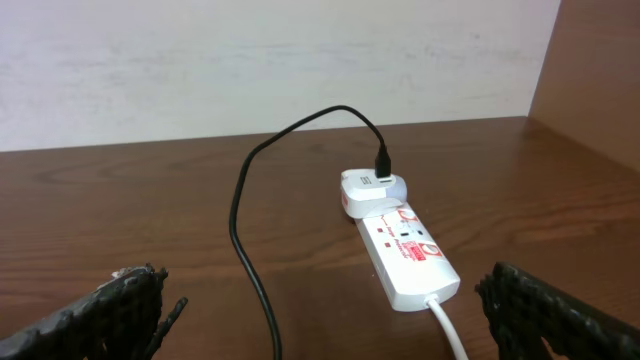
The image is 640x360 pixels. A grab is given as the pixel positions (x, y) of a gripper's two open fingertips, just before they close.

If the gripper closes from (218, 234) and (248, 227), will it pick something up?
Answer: Yes

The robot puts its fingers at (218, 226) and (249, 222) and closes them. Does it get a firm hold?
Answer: Yes

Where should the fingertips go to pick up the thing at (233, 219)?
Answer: [[220, 232], [246, 227]]

